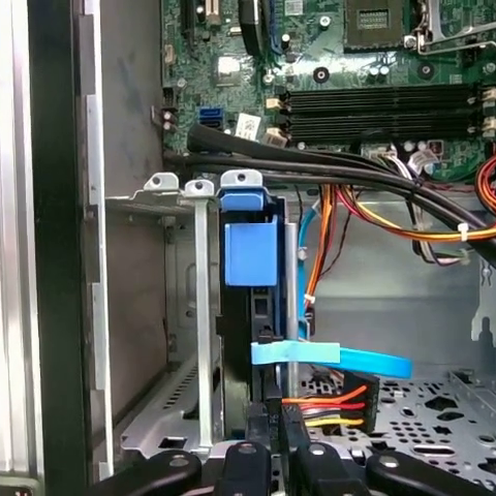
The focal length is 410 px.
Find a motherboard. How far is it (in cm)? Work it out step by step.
Location: (305, 74)
Edges: (164, 60), (480, 96)
Size in pixels = √((480 - 164)² + (96 - 60)²) = 318 px
Real size ≈ 22.9 cm
Distance from the camera = focal length · real size / size in pixels = 410 · 22.9 / 318 = 29.5 cm
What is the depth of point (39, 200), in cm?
16.2
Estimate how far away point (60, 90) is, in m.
0.159
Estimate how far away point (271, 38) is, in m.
0.289
